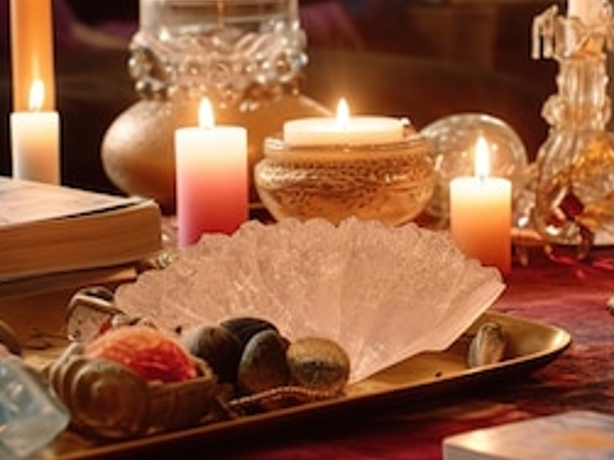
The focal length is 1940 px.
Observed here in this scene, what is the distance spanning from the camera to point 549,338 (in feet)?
2.94

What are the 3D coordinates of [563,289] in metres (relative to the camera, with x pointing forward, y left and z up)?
(1.13, -0.15, -0.04)

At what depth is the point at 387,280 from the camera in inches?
35.8

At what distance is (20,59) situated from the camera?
135cm

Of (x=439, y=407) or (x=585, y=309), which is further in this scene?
(x=585, y=309)

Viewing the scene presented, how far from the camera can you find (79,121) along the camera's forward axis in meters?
2.17

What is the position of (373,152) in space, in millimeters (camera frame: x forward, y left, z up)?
(1190, -41, 47)

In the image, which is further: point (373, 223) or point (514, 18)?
point (514, 18)

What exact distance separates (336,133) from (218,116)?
24 cm

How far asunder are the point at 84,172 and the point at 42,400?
1.43m

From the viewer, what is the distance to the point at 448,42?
3244 mm

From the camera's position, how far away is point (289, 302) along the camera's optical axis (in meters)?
0.92

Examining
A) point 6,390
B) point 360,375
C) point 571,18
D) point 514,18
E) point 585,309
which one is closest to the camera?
point 6,390

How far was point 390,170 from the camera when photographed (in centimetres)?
119

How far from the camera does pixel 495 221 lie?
46.1 inches

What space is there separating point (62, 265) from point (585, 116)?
0.47m

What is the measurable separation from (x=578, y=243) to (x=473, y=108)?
4.04 ft

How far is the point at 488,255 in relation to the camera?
1.17m

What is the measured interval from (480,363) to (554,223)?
41 centimetres

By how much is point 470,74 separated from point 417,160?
4.36ft

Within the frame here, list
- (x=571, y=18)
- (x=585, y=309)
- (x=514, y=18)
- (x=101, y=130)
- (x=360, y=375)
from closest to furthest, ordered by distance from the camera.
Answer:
(x=360, y=375) < (x=585, y=309) < (x=571, y=18) < (x=101, y=130) < (x=514, y=18)

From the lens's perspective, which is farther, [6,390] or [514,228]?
[514,228]

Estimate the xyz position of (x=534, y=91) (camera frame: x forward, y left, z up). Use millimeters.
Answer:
(2555, -301, 183)
